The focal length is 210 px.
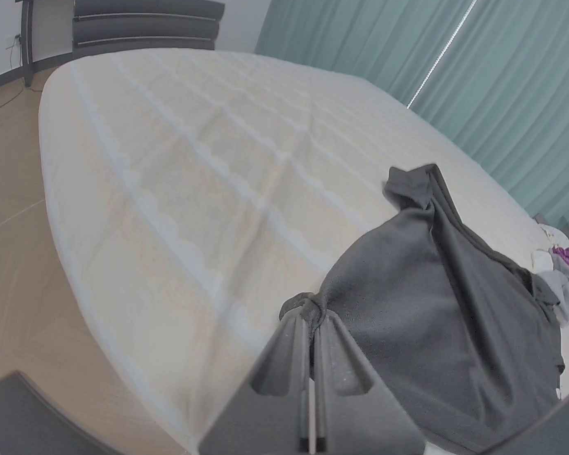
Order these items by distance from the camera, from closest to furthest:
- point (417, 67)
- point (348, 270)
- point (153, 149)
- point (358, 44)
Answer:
point (348, 270), point (153, 149), point (417, 67), point (358, 44)

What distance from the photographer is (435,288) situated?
0.600 feet

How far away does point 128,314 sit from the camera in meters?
0.110

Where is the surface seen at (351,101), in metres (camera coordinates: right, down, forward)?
(0.190, -0.369, 0.534)

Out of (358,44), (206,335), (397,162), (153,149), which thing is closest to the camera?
(206,335)

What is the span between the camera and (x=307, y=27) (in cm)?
135.2

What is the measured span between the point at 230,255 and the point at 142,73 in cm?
35.1

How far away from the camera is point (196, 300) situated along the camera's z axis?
5.03 inches

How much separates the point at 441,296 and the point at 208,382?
21.5cm

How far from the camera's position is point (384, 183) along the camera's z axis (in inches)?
11.23

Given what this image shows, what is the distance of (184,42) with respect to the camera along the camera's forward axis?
1.292m

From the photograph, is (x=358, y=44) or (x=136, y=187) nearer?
(x=136, y=187)

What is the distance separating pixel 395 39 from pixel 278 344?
6.003ft

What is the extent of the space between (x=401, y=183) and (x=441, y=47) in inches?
60.58

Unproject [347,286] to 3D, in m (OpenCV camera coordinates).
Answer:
(0.045, 0.044, 0.149)

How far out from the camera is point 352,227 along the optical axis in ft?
0.681

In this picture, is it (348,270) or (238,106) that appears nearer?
(348,270)

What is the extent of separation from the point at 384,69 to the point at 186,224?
5.726 feet

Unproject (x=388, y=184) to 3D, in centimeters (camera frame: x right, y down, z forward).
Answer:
(13.7, -5.5, 25.4)

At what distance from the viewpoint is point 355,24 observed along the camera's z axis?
1.122 m

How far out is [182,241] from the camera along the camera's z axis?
14.6 centimetres

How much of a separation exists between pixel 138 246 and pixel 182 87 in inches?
10.51

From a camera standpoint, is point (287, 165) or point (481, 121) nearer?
point (287, 165)
